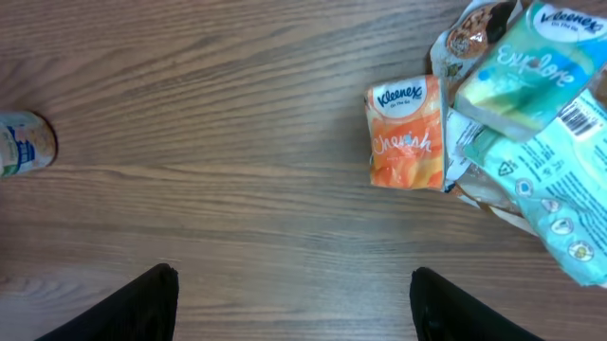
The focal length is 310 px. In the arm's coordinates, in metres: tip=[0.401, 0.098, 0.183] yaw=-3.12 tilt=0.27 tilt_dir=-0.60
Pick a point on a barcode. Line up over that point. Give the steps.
Barcode: at (578, 120)
Spot straight below the gripper: (348, 152)
Offset right in the picture ≈ 0.138 m
Offset up in the picture ≈ 0.039 m
Picture right, in the arm's axes = (cos(yaw), sin(yaw)) = (cos(-3.12), sin(-3.12)) = (-1.000, -0.022)
Picture up, in the arm's axes = (-sin(yaw), cos(yaw)) = (0.022, -1.000)
Move = offset right · picture right + offset up · picture up = 0.138 · (-1.000, -0.022) + 0.039 · (0.022, -1.000) = (-0.137, -0.042) m
Goal = tip + move = (0.401, 0.098) + (-0.137, -0.042) = (0.264, 0.056) m
Length of the move = √((-0.137)² + (-0.042)²) = 0.143 m
Already lined up (within 0.02 m)? 0.143 ≥ 0.02, so no
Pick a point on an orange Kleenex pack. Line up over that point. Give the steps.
Orange Kleenex pack: at (405, 144)
Spot straight below the gripper: (348, 152)
Offset right in the picture ≈ 0.041 m
Offset up in the picture ≈ 0.019 m
Picture right, in the arm's axes = (cos(yaw), sin(yaw)) = (cos(-3.12), sin(-3.12)) = (-1.000, -0.022)
Picture up, in the arm's axes = (-sin(yaw), cos(yaw)) = (0.022, -1.000)
Move = offset right · picture right + offset up · picture up = 0.041 · (-1.000, -0.022) + 0.019 · (0.022, -1.000) = (-0.041, -0.020) m
Goal = tip + move = (0.401, 0.098) + (-0.041, -0.020) = (0.360, 0.078) m
Length of the move = √((-0.041)² + (-0.020)²) = 0.046 m
Already lined up (within 0.02 m)? 0.046 ≥ 0.02, so no
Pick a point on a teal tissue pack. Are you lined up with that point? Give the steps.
Teal tissue pack: at (524, 64)
Spot straight below the gripper: (348, 152)
Offset right in the picture ≈ 0.101 m
Offset up in the picture ≈ 0.071 m
Picture right, in the arm's axes = (cos(yaw), sin(yaw)) = (cos(-3.12), sin(-3.12)) = (-1.000, -0.022)
Picture up, in the arm's axes = (-sin(yaw), cos(yaw)) = (0.022, -1.000)
Move = offset right · picture right + offset up · picture up = 0.101 · (-1.000, -0.022) + 0.071 · (0.022, -1.000) = (-0.099, -0.073) m
Goal = tip + move = (0.401, 0.098) + (-0.099, -0.073) = (0.302, 0.025) m
Length of the move = √((-0.099)² + (-0.073)²) = 0.123 m
Lined up (within 0.02 m)? 0.123 ≥ 0.02, so no
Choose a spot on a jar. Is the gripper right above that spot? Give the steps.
Jar: at (23, 144)
Spot straight below the gripper: (348, 152)
Offset right in the picture ≈ -0.329 m
Offset up in the picture ≈ -0.003 m
Picture right, in the arm's axes = (cos(yaw), sin(yaw)) = (cos(-3.12), sin(-3.12)) = (-1.000, -0.022)
Picture up, in the arm's axes = (-sin(yaw), cos(yaw)) = (0.022, -1.000)
Move = offset right · picture right + offset up · picture up = -0.329 · (-1.000, -0.022) + (-0.003) · (0.022, -1.000) = (0.329, 0.010) m
Goal = tip + move = (0.401, 0.098) + (0.329, 0.010) = (0.730, 0.108) m
Length of the move = √(0.329² + 0.010²) = 0.329 m
Lined up (within 0.02 m)? 0.329 ≥ 0.02, so no
